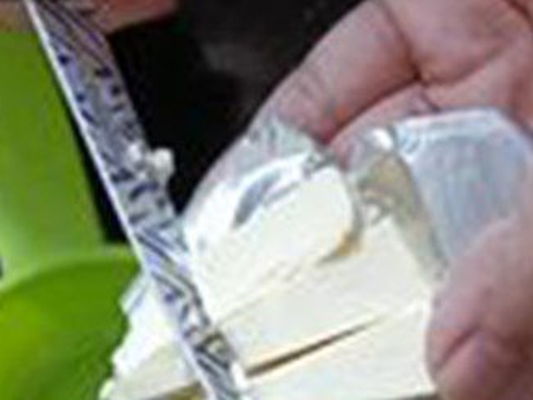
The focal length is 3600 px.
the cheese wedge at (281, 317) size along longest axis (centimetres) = 5.7
